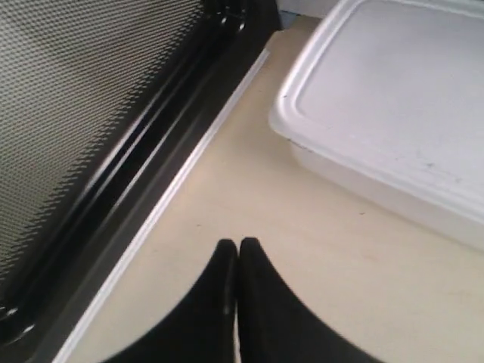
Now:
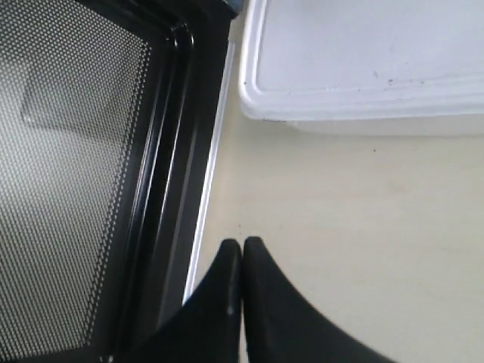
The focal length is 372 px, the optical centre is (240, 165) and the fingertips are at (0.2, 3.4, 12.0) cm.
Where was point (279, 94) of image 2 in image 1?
[316, 123]
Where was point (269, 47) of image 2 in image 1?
[321, 75]
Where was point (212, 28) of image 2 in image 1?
[260, 27]
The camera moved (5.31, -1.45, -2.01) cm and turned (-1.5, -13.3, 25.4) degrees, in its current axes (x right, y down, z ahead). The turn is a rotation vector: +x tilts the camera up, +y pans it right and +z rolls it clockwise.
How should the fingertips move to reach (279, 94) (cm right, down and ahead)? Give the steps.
In image 1: (316, 123)
Lens distortion: small
Without the rotation = (316, 123) rotated by (1.5, 13.3, -25.4) degrees = (379, 59)
Parallax in x = 379 - 279 = 100 px
Pixels from centre = 379 - 240 = 139 px
Depth = (focal length · move right - pixels from centre · move ahead) / parallax = (372 · 5.31 - 139 · (-2.01)) / 100 = (1975.32 - (-279.39)) / 100 = 2254.71 / 100 = 22.5 cm
Right of the camera = (x - centre x) · depth / focal length = (279 - 240) · 22.5 / 372 = 2.4 cm
Down from the camera = (y - centre y) · depth / focal length = (94 - 165) · 22.5 / 372 = -4.3 cm
From the fingertips = (right, down, depth) - fingertips = (2.4, -4.3, 22.5) - (0.2, 3.4, 12.0) = (2.2, -7.7, 10.5) cm
Between the fingers? no
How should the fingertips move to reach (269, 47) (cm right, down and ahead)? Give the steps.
In image 1: (321, 75)
Lens distortion: small
Without the rotation = (321, 75) rotated by (1.5, 13.3, -25.4) degrees = (362, 11)
Parallax in x = 362 - 269 = 93 px
Pixels from centre = 362 - 240 = 122 px
Depth = (focal length · move right - pixels from centre · move ahead) / parallax = (372 · 5.31 - 122 · (-2.01)) / 93 = (1975.32 - (-245.22)) / 93 = 2220.54 / 93 = 23.9 cm
Right of the camera = (x - centre x) · depth / focal length = (269 - 240) · 23.9 / 372 = 1.9 cm
Down from the camera = (y - centre y) · depth / focal length = (47 - 165) · 23.9 / 372 = -7.6 cm
From the fingertips = (right, down, depth) - fingertips = (1.9, -7.6, 23.9) - (0.2, 3.4, 12.0) = (1.7, -11.0, 11.9) cm
Between the fingers? no
